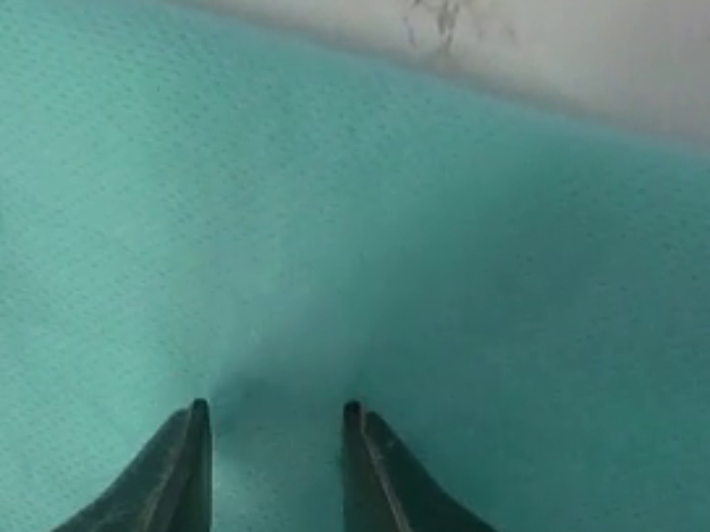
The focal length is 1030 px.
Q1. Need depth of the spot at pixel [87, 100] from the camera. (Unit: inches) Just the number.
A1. 5.7

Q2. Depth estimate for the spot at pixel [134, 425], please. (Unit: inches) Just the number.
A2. 6.1

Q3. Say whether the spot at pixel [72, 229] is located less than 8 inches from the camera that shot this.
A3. yes

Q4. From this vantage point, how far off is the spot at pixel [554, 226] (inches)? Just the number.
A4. 5.4

